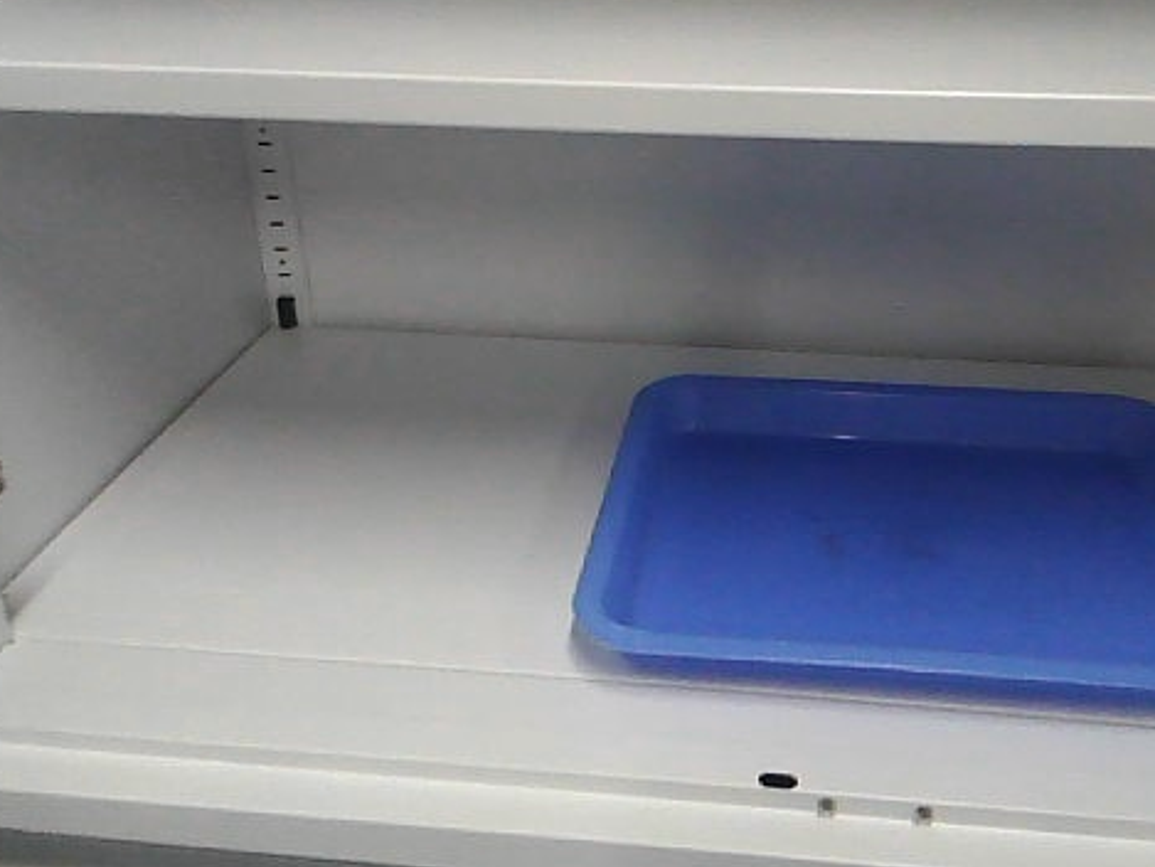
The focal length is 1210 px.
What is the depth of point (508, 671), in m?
0.58
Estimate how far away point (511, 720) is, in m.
0.55
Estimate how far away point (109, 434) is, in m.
0.70
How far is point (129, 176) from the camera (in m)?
0.71
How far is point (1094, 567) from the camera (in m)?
0.65
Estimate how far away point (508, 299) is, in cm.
92.7
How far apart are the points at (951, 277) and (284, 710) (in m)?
0.54
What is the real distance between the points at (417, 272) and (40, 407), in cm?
32.5
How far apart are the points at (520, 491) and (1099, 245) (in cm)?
44.1
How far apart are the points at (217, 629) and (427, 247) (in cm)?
37.9
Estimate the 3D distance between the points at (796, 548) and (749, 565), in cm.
3.0
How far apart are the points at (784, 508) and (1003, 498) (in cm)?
12.7
